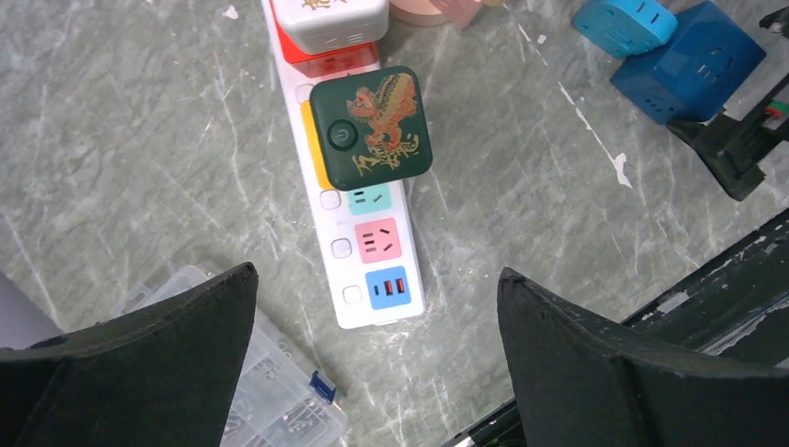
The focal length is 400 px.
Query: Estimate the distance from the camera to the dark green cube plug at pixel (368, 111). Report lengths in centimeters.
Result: 20
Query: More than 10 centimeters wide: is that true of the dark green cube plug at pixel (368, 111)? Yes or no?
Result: No.
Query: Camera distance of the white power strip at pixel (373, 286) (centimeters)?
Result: 34
